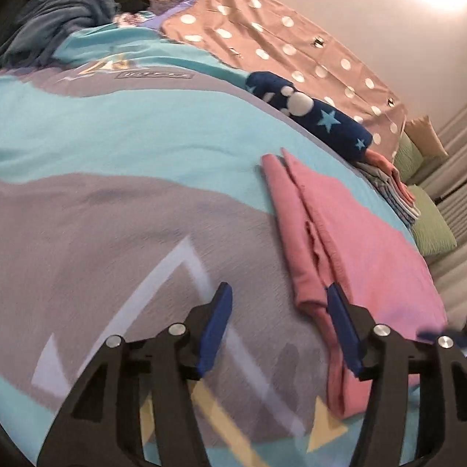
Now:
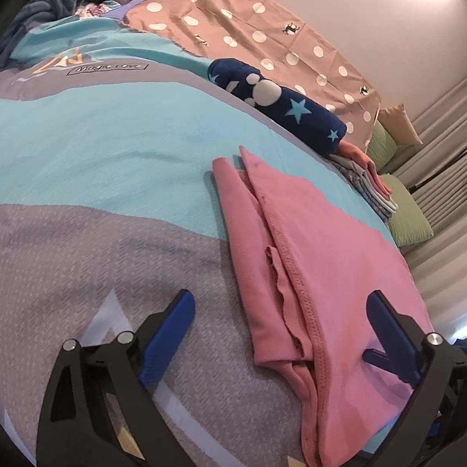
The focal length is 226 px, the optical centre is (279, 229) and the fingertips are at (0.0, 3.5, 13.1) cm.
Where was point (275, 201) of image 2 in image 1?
[312, 190]
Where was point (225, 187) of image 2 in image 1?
[272, 176]
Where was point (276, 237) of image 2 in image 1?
[313, 214]
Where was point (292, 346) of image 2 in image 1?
[325, 294]
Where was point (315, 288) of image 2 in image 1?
[343, 256]
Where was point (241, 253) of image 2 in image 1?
[286, 222]
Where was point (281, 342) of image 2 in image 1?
[318, 288]
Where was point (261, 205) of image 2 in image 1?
[301, 192]
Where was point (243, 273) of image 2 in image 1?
[287, 236]
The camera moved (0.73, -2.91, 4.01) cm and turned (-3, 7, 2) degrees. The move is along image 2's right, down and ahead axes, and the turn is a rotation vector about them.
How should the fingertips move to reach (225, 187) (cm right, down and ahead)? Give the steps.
In image 1: (272, 176)
Lens distortion: small
Without the rotation = (272, 176) rotated by (3, -7, -2) degrees = (242, 163)
Shift in y = 163 - 187 = -24 px
Pixels from centre = 163 - 229 = -66 px
Depth = (focal length · move down - pixels from centre · move ahead) / shift = (226 · (-2.91) - (-66) · 4.01) / (-24) = (-657.66 - (-264.66)) / (-24) = -393 / (-24) = 16.4 cm
Right of the camera ≈ -4.1 cm
Down from the camera ≈ -3.1 cm
From the fingertips = (right, down, depth) - fingertips = (-4.1, -3.1, 16.4) - (0.0, 3.5, 13.1) = (-4.1, -6.6, 3.3) cm
If I closed now, would that point be between the fingertips? no
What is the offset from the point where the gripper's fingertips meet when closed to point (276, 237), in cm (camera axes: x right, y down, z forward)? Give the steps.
In image 1: (313, 214)
Lens distortion: small
Without the rotation = (313, 214) rotated by (3, -7, -2) degrees = (284, 202)
Shift in y = 202 - 237 = -35 px
Pixels from centre = 202 - 229 = -27 px
Depth = (focal length · move down - pixels from centre · move ahead) / shift = (226 · (-2.91) - (-27) · 4.01) / (-35) = (-657.66 - (-108.27)) / (-35) = -549.39 / (-35) = 15.7 cm
Right of the camera = (x - centre x) · depth / focal length = (276 - 279) · 15.7 / 226 = -0.2 cm
Down from the camera = (y - centre y) · depth / focal length = (237 - 229) · 15.7 / 226 = 0.6 cm
From the fingertips = (right, down, depth) - fingertips = (-0.2, 0.6, 15.7) - (0.0, 3.5, 13.1) = (-0.2, -2.9, 2.6) cm
If I closed now, would that point be between the fingertips? no
